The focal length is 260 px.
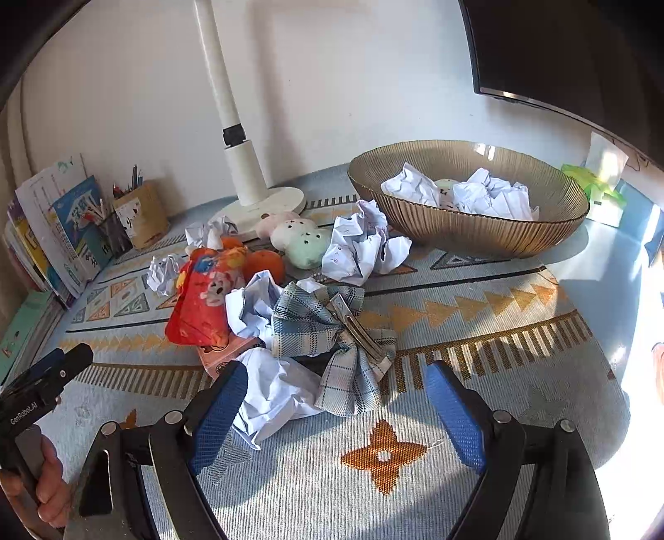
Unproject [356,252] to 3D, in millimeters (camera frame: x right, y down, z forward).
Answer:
(17, -33, 199)

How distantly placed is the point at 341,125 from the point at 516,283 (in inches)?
14.01

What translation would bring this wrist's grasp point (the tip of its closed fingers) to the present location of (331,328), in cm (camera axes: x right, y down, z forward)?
(-0.3, -1.8, 1.2)

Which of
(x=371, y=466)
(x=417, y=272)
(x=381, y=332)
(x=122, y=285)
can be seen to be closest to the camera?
(x=371, y=466)

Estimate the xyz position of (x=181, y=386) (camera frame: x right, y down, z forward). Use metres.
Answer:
(-0.122, 0.073, 0.167)

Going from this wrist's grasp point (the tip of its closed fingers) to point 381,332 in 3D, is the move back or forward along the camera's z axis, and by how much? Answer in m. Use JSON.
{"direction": "forward", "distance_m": 0.038}

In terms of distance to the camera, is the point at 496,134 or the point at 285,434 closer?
the point at 285,434

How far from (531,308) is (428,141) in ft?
0.914

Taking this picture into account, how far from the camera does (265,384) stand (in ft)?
0.423

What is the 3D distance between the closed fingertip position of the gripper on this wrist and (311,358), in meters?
0.029

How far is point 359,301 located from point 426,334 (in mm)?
54

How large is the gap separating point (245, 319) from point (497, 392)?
6.37 inches

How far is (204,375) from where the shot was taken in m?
0.173

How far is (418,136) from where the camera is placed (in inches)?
14.34

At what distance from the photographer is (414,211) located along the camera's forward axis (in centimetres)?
16.3

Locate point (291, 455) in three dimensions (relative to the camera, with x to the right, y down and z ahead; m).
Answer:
(-0.025, 0.091, 0.124)

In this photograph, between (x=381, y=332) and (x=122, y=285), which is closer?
(x=381, y=332)

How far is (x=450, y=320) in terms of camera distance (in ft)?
0.570

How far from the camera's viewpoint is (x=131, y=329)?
0.759 ft

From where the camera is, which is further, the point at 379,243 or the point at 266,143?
the point at 266,143

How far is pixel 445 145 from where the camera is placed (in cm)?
30.5

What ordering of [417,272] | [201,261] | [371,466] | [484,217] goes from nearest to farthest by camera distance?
[371,466]
[484,217]
[201,261]
[417,272]

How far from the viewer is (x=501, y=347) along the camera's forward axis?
0.147 m

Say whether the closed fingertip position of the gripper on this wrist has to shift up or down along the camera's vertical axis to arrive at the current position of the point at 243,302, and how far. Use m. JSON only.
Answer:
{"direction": "up", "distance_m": 0.032}

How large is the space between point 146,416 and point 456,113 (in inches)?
22.81

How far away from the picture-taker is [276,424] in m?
0.120

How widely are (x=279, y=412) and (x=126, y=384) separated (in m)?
0.181
